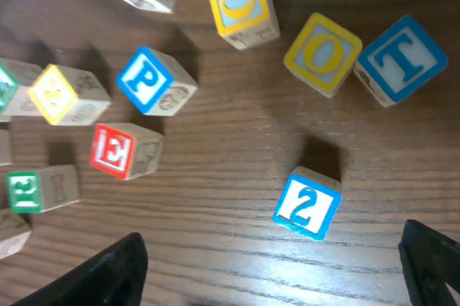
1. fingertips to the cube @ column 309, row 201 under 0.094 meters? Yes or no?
Yes
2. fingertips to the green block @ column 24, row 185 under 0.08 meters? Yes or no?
No
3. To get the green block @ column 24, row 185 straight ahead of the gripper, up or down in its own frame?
Down
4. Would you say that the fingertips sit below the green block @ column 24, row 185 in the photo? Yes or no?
Yes
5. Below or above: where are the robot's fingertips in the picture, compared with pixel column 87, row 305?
Above
